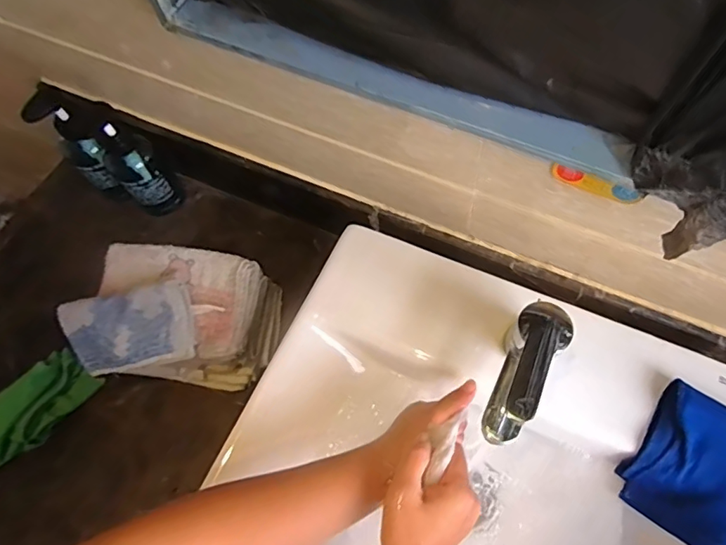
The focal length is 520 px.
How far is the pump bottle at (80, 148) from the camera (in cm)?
66.2
